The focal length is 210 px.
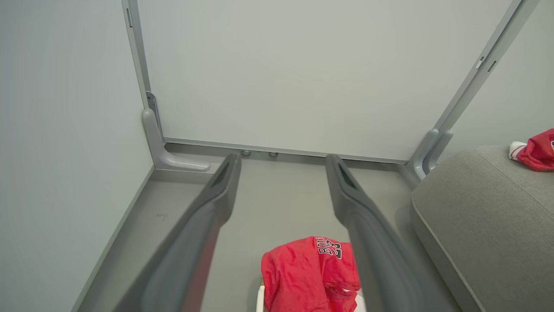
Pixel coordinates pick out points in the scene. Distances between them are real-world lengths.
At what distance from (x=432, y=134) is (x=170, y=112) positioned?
91.1cm

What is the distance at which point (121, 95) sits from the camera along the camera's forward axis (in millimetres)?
411

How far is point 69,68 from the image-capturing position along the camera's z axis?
279 mm

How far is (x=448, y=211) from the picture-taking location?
0.491m

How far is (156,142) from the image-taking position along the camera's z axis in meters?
0.559

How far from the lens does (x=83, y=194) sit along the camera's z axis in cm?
33.1

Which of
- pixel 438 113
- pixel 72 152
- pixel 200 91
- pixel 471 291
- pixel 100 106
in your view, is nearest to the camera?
pixel 72 152

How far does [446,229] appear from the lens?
0.491 metres

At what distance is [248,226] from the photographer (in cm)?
59.0

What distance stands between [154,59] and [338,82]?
20.48 inches

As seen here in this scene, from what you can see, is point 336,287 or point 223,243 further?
point 223,243

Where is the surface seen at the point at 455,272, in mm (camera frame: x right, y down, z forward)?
(410, 285, 460)

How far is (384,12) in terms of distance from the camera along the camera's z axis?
1.722ft

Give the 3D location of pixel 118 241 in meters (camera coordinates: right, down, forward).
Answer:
(-0.389, 0.228, 0.498)

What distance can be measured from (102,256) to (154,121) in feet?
1.025

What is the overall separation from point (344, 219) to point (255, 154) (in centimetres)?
77.5

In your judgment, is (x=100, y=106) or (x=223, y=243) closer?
(x=100, y=106)

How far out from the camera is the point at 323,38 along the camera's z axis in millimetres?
554

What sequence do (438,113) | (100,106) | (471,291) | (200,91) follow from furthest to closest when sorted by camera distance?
(438,113) > (200,91) > (471,291) > (100,106)

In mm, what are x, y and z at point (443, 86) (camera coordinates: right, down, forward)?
(538, -201, 662)

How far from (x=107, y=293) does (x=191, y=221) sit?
0.547 m

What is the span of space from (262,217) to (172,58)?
507mm

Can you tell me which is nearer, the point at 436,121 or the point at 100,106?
the point at 100,106
